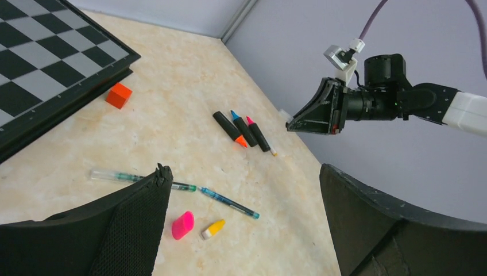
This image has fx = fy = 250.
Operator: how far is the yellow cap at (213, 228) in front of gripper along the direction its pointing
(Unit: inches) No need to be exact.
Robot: 2in
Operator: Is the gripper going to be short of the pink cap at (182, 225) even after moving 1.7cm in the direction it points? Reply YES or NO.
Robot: YES
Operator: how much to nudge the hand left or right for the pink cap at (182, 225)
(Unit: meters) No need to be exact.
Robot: left by 0.08m
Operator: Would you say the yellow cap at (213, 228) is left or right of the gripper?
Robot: left
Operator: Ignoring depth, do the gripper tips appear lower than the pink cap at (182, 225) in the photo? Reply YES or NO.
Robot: NO
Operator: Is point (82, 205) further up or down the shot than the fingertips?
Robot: down
